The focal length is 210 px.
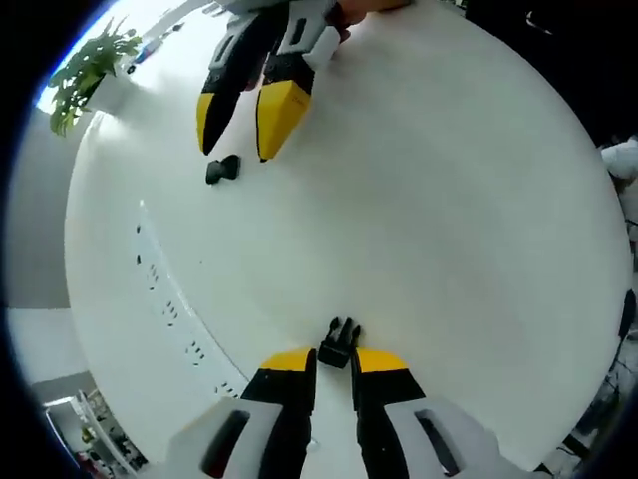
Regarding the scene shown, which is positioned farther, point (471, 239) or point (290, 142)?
point (290, 142)

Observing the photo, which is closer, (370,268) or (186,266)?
(370,268)

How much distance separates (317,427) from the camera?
0.12 meters

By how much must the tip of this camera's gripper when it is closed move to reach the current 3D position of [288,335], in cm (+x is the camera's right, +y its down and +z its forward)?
(-2.3, 0.4, 0.2)

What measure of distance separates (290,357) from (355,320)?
0.05 metres

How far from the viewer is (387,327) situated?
11.8cm

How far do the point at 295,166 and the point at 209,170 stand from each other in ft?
0.24

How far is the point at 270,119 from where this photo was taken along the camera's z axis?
0.10 meters

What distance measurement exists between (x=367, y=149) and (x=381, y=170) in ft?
0.06

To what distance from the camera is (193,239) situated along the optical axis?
14.4 centimetres

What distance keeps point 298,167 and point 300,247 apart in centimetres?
5.6

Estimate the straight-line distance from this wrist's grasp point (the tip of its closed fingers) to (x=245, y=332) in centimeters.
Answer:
5.6

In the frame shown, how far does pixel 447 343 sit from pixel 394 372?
0.06 meters

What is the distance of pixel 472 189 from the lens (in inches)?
4.58

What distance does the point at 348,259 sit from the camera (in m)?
0.12

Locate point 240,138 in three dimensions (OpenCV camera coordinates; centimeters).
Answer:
(-7.3, -9.3, 14.6)

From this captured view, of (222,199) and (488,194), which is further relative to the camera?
(222,199)

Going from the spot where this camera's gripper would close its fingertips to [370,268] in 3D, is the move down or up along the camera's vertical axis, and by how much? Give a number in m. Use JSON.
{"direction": "up", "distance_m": 0.040}

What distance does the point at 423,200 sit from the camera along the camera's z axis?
0.12m

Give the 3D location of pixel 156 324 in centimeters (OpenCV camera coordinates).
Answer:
(-16.8, 7.2, 14.5)

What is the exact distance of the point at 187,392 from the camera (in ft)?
0.44

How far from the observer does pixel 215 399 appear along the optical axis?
130 millimetres

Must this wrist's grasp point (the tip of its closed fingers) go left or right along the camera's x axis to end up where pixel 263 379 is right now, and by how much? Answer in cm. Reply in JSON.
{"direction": "left", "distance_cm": 2.4}

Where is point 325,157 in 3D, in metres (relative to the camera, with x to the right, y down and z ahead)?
(-0.002, -0.063, 0.133)

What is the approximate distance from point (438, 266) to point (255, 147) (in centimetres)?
15.5
